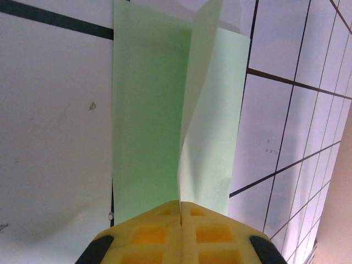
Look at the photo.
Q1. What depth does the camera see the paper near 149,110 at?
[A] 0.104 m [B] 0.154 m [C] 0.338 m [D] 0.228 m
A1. A

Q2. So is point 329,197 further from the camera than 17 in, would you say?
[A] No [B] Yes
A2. B

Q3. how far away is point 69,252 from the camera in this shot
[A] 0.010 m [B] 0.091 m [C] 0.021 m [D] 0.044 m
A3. B

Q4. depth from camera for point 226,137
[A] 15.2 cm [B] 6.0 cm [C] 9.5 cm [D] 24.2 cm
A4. A

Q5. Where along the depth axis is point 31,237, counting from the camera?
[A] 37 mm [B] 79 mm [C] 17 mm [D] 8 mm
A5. B

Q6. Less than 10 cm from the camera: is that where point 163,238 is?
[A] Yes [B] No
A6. A

